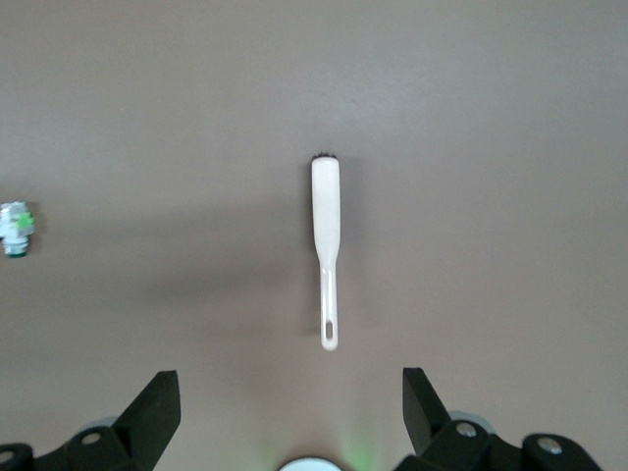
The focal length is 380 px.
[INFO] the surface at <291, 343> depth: 65 centimeters
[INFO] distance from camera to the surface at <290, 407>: 68 centimeters
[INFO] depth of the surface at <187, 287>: 62 centimeters
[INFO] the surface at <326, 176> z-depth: 53 centimeters
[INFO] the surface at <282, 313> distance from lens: 64 centimeters
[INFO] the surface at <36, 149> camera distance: 56 centimeters
